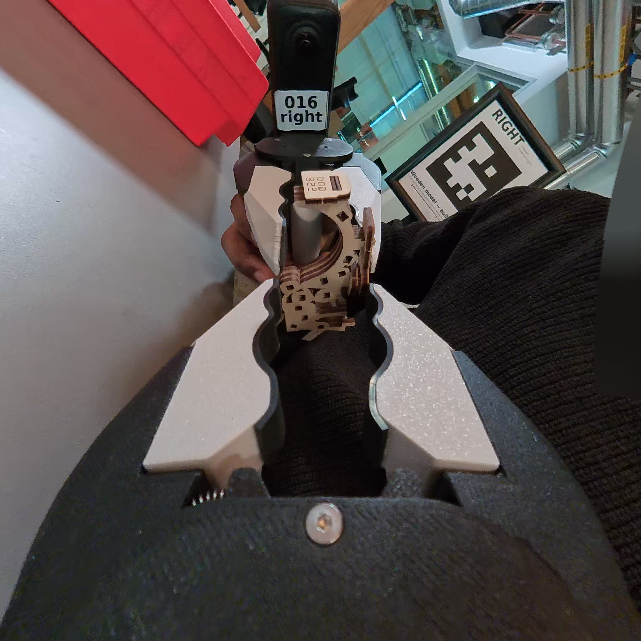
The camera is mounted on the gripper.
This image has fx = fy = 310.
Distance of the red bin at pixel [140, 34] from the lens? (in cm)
It's roughly 26.2 cm from the lens.
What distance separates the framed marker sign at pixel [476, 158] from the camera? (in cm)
It's 69.6 cm away.
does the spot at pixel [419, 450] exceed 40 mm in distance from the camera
Yes.
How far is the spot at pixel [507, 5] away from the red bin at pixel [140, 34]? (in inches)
approx 149.6 in
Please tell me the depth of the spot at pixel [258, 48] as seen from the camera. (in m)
0.426 m from the camera.
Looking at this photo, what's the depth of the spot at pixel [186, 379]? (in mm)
83 mm or so.
